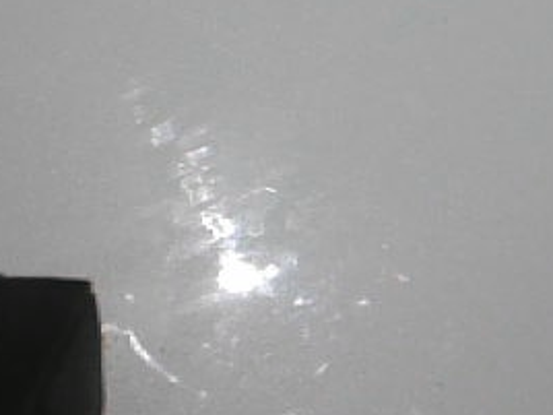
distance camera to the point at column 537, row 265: 16 in.
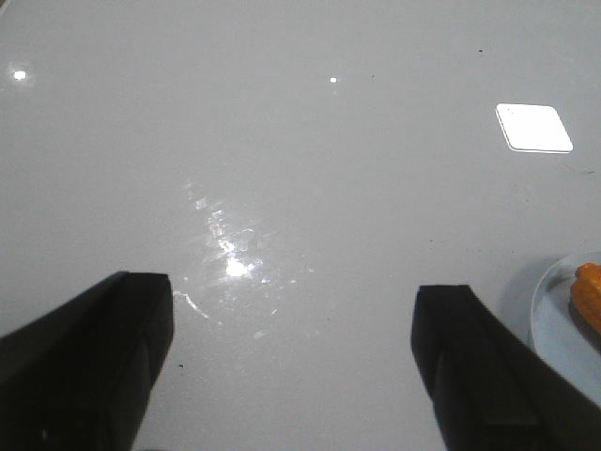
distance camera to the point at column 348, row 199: 17 in.
